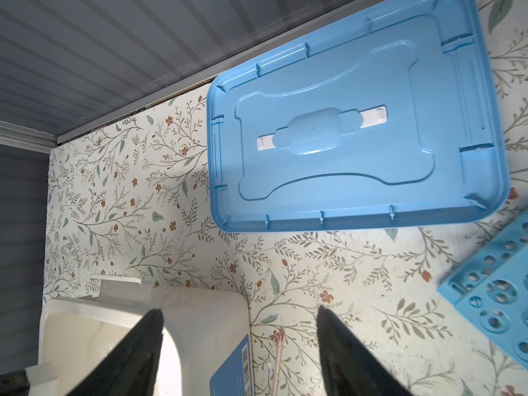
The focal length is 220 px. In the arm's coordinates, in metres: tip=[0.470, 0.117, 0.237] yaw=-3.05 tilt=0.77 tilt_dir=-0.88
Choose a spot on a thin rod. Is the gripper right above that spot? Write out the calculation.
Thin rod: pixel (276, 372)
Spot straight below the gripper: (320, 259)
Gap right in the picture ≈ -0.065 m
Gap up in the picture ≈ -0.146 m
Picture right, in the arm's axes = (cos(yaw), sin(yaw)) = (cos(-3.05), sin(-3.05)) = (-0.996, -0.091)
Picture up, in the arm's axes = (-sin(yaw), cos(yaw)) = (0.091, -0.996)
Move = gap right × picture right + gap up × picture up = -0.065 × (-0.996, -0.091) + (-0.146) × (0.091, -0.996) = (0.051, 0.151) m
Goal = tip + move = (0.470, 0.117) + (0.051, 0.151) = (0.521, 0.268) m
Distance to move = √(0.051² + 0.151²) = 0.159 m
Lined up (within 0.02 m)? 0.159 ≥ 0.02, so no
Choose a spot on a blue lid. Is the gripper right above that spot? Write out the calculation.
Blue lid: pixel (363, 137)
Spot straight below the gripper: (320, 259)
Gap right in the picture ≈ 0.060 m
Gap up in the picture ≈ 0.139 m
Picture right, in the arm's axes = (cos(yaw), sin(yaw)) = (cos(-3.05), sin(-3.05)) = (-0.996, -0.091)
Picture up, in the arm's axes = (-sin(yaw), cos(yaw)) = (0.091, -0.996)
Move = gap right × picture right + gap up × picture up = 0.060 × (-0.996, -0.091) + 0.139 × (0.091, -0.996) = (-0.047, -0.144) m
Goal = tip + move = (0.470, 0.117) + (-0.047, -0.144) = (0.423, -0.027) m
Distance to move = √((-0.047)² + (-0.144)²) = 0.151 m
Lined up (within 0.02 m)? 0.151 ≥ 0.02, so no
